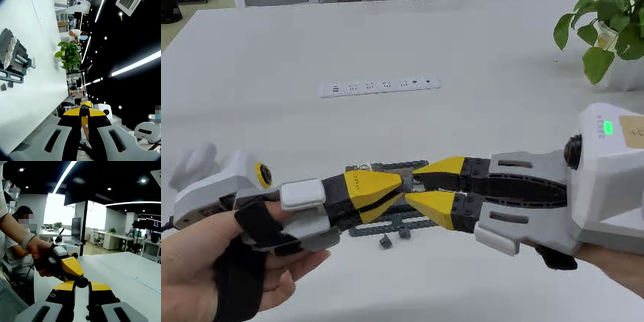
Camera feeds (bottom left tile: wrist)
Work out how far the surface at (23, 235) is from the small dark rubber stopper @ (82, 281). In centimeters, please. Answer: About 27.2 cm.
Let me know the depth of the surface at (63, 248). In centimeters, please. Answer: Somewhere near 19.0 cm.
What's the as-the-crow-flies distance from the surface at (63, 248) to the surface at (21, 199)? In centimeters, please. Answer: I'd say 463.3 cm.
